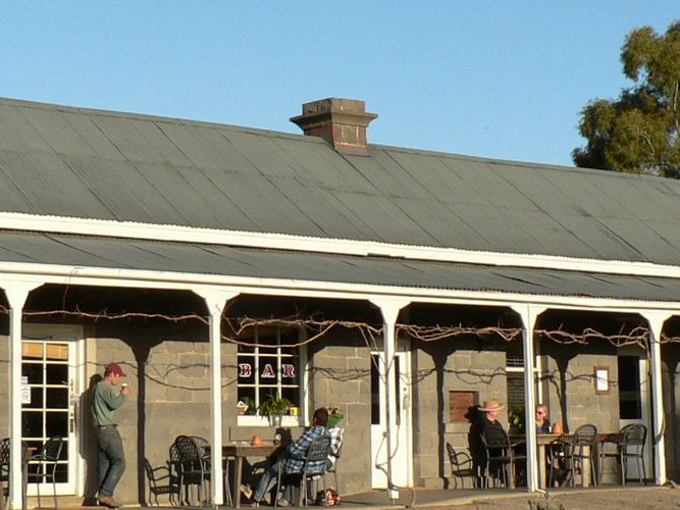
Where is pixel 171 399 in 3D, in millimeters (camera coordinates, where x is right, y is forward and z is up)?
(-1554, 16117, -1334)

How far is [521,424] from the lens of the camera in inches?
748

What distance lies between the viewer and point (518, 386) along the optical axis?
1921cm

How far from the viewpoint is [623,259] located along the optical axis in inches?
790

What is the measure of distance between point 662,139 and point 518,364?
766 inches

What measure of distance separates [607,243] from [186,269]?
292 inches

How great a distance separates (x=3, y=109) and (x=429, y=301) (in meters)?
5.13

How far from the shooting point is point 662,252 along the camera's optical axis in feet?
68.5

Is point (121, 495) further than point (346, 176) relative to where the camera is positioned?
No

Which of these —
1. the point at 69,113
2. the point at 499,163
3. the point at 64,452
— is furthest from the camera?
the point at 499,163

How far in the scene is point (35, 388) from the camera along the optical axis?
1552 centimetres

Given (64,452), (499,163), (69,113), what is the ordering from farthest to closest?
(499,163) → (69,113) → (64,452)

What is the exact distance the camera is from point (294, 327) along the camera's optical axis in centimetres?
1719

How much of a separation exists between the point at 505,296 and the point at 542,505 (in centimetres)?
287

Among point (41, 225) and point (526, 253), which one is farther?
point (526, 253)

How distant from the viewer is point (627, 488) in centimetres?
1749

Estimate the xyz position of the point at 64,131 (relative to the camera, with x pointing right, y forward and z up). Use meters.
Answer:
(-2.86, 18.15, 1.29)

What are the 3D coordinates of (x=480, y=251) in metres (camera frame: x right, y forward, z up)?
(1.53, 18.85, 0.04)

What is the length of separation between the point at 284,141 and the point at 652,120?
1894cm

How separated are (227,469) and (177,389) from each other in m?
1.01

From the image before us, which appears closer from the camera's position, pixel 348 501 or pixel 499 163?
pixel 348 501

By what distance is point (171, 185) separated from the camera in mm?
17684

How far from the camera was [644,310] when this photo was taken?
1782cm
